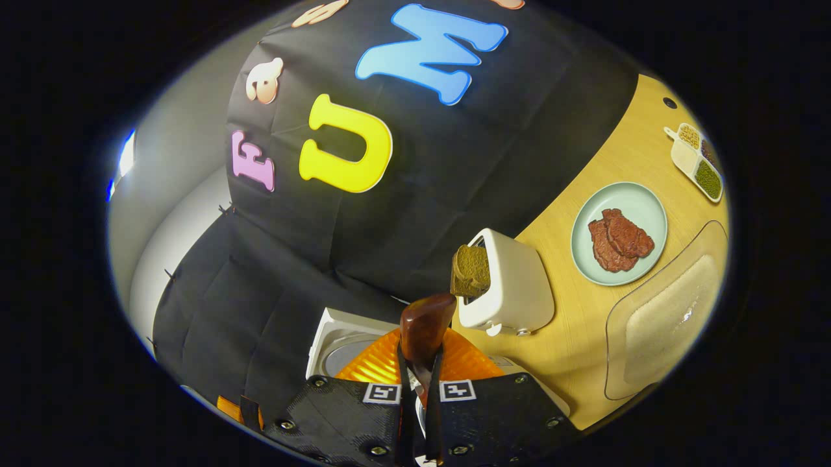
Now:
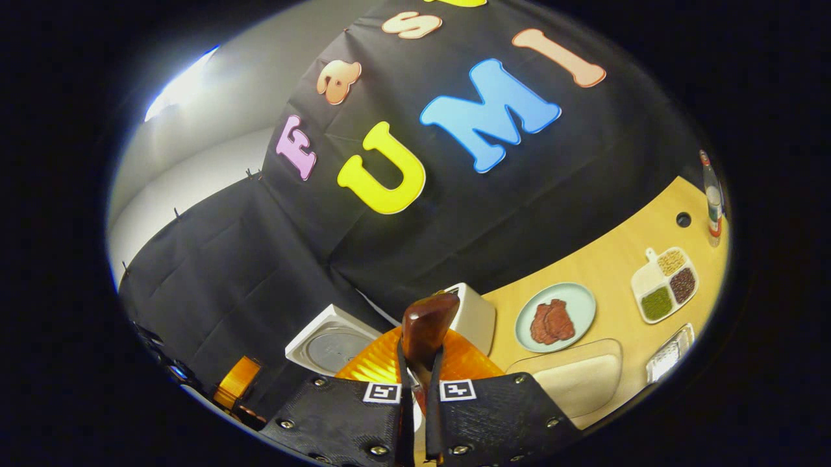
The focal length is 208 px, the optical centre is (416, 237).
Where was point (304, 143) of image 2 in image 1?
[256, 153]
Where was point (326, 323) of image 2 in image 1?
[330, 333]
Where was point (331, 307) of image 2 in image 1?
[326, 314]
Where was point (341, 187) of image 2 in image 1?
[308, 181]
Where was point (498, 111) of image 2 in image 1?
[439, 40]
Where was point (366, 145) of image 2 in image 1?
[313, 125]
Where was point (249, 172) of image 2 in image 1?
[222, 209]
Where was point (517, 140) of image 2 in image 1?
[476, 61]
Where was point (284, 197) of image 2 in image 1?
[258, 216]
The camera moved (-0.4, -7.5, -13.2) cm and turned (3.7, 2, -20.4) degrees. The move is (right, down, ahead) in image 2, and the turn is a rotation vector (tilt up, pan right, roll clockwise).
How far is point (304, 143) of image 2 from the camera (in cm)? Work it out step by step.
In image 1: (256, 153)
Lens distortion: too large to triangulate
Estimated depth ≈ 71.7 cm
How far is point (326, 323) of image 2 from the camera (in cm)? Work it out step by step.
In image 1: (330, 333)
Lens distortion: too large to triangulate
Estimated depth ≈ 37.8 cm
